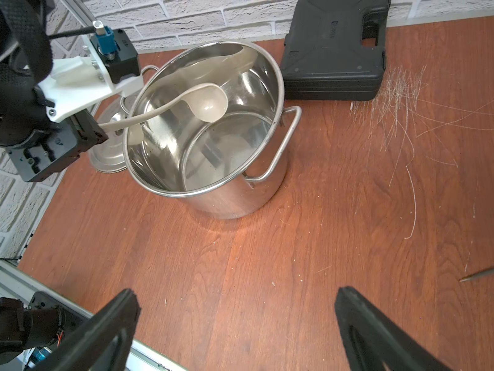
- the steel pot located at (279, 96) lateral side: right
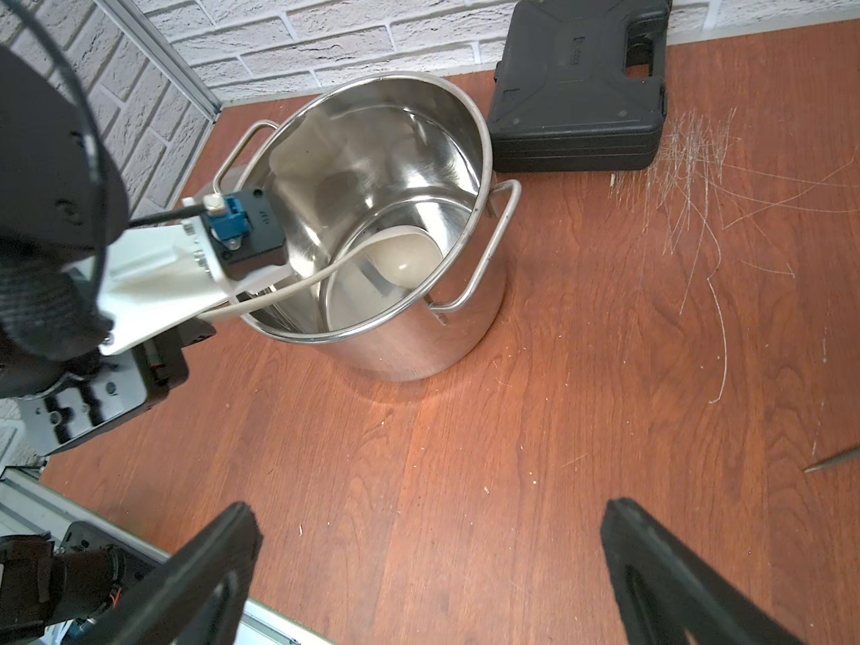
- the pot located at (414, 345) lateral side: left
